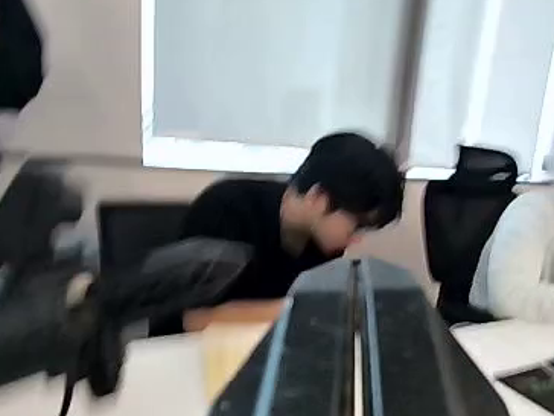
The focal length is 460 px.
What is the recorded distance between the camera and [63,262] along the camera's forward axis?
225 mm

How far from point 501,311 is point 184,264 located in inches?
35.69

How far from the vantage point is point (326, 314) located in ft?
0.231

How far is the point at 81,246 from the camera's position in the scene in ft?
0.774

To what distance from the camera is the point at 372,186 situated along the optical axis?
3.074ft

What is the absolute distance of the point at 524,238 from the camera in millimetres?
1018

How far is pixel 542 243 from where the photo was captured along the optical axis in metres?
1.011

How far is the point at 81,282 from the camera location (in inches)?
8.81

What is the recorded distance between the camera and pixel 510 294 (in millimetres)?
937

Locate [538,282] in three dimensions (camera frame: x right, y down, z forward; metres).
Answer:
(0.576, 0.162, 0.945)

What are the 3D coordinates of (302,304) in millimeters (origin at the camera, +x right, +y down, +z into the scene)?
(4, 16, 74)

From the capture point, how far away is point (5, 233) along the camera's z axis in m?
0.216

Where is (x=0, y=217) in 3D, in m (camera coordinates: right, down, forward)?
(-0.115, 0.005, 0.215)
